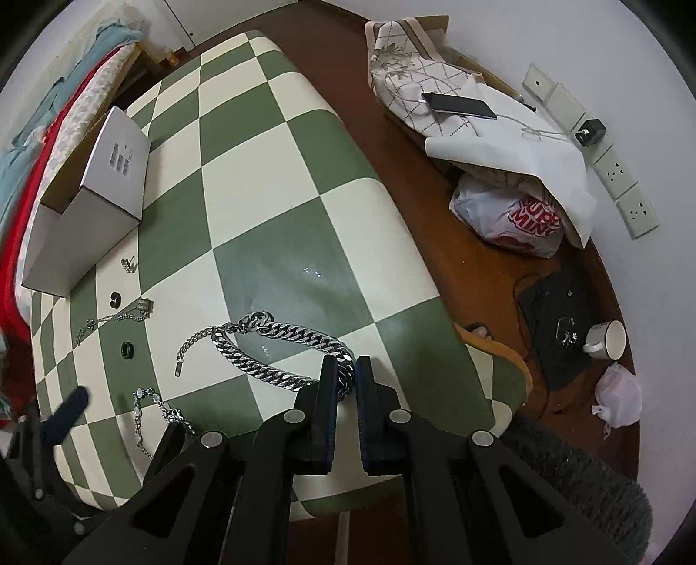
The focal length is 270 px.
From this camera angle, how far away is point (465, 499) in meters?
0.050

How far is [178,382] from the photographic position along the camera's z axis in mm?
143

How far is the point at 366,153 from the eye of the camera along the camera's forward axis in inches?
26.59

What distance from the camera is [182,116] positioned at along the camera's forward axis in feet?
0.654

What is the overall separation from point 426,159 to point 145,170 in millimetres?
663

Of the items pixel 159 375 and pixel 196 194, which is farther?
pixel 196 194

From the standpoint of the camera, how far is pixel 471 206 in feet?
1.682

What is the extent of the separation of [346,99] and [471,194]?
572 millimetres

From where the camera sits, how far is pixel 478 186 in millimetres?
485

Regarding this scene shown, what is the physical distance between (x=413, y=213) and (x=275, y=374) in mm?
574

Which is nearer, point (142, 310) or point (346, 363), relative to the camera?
point (346, 363)

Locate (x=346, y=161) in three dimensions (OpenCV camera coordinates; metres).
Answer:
(0.000, -0.084, 0.155)

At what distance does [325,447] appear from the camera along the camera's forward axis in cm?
6.9

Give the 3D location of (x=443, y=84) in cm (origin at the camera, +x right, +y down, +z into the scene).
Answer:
(23.2, -50.3, 45.8)

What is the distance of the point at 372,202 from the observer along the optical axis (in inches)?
5.79

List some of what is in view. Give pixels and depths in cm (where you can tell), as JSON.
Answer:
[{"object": "heavy curb chain", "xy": [293, 333]}, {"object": "checkered table", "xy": [270, 183], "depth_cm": 15.9}, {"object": "open white box", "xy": [87, 217]}]

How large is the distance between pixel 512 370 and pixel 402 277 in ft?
0.512

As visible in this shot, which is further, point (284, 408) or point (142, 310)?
point (142, 310)
